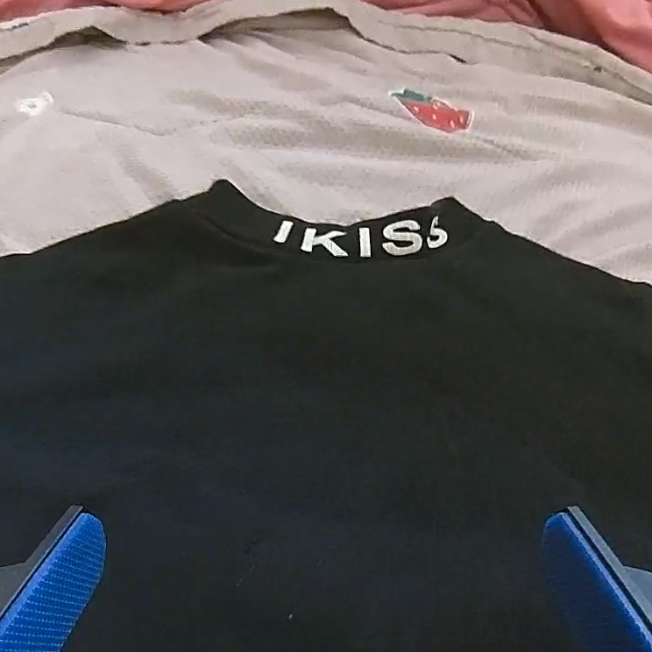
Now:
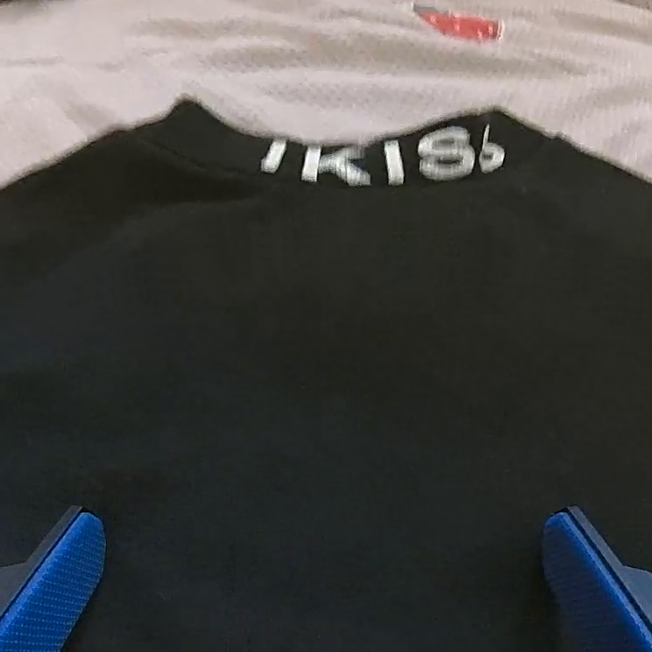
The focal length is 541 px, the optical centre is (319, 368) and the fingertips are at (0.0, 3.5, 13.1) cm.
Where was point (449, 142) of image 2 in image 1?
[404, 229]
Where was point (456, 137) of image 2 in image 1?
[409, 226]
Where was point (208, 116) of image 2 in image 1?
[237, 193]
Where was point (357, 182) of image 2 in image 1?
[339, 255]
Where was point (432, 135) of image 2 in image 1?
[393, 224]
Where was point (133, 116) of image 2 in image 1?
[181, 182]
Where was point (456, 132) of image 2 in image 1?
[409, 223]
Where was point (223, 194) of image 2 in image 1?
[248, 261]
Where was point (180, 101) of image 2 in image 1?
[217, 179]
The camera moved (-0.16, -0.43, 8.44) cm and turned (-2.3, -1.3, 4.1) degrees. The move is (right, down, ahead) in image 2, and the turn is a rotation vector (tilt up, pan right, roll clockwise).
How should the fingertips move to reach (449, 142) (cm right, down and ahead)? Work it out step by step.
Match in image 1: (404, 229)
Lens distortion: too large to triangulate
Estimated depth ≈ 17.9 cm
Right of the camera ≈ 4.7 cm
Down from the camera ≈ -8.1 cm
Offset = (right, down, depth) − fingertips = (4.7, -8.1, 17.9) − (0.0, 3.5, 13.1) = (4.7, -11.6, 4.8) cm
Would closing now pinch that exact spot? no
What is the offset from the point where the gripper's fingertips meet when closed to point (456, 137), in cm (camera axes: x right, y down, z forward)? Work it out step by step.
Match in image 1: (409, 226)
Lens distortion: too large to triangulate
Estimated depth ≈ 18.0 cm
Right of the camera ≈ 5.0 cm
Down from the camera ≈ -8.4 cm
Offset = (right, down, depth) − fingertips = (5.0, -8.4, 18.0) − (0.0, 3.5, 13.1) = (5.0, -11.9, 4.9) cm
Would closing now pinch that exact spot? no
